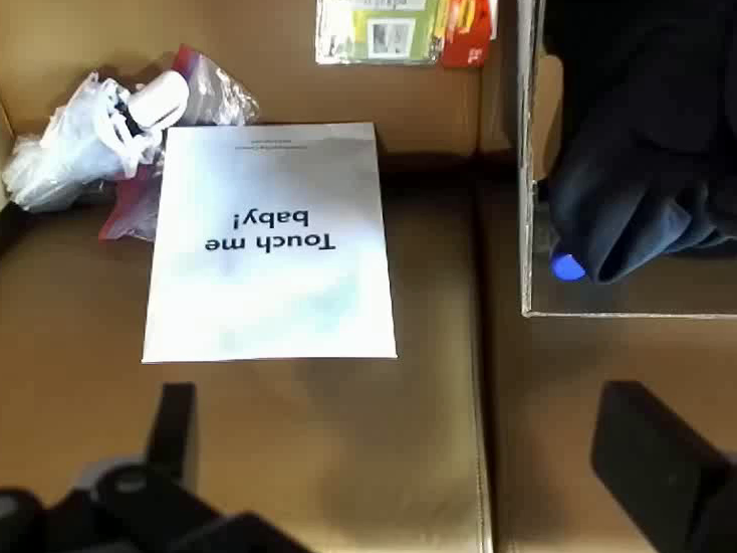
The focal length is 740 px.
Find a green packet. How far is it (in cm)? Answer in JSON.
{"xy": [377, 12], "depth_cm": 71.5}
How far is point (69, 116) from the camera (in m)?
0.806
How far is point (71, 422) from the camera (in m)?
0.678
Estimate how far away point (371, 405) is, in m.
0.636
